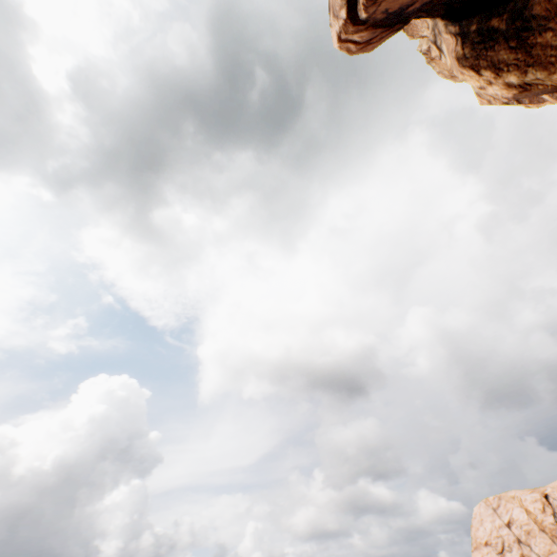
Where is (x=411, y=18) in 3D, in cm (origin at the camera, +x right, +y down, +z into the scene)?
(296, -578, 663)

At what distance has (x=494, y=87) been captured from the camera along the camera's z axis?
6273mm

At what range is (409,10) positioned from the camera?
20.2ft

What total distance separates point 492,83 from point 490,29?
3.17 ft

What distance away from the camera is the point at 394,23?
648 cm

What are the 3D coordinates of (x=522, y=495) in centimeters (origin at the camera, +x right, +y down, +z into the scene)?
(5777, 5110, 7346)

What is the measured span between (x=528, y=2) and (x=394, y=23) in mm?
2342

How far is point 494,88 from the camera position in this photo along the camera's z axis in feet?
20.6

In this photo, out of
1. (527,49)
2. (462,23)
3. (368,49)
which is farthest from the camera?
(368,49)

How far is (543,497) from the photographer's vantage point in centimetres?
6979

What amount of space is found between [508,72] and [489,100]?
2.44 meters

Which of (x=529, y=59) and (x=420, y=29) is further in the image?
(x=420, y=29)

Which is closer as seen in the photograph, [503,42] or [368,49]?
[503,42]

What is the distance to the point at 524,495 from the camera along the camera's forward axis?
240ft

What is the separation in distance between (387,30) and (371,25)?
1.90ft

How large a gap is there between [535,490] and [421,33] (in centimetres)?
10114

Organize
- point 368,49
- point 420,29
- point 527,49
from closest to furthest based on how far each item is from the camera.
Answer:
point 527,49
point 368,49
point 420,29

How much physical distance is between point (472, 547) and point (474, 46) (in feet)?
369

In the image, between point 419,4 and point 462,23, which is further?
point 462,23

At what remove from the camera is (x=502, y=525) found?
2993 inches

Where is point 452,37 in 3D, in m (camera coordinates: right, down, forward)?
(3.97, -5.49, 6.80)

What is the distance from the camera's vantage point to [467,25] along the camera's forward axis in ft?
20.7

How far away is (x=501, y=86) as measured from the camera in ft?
20.1
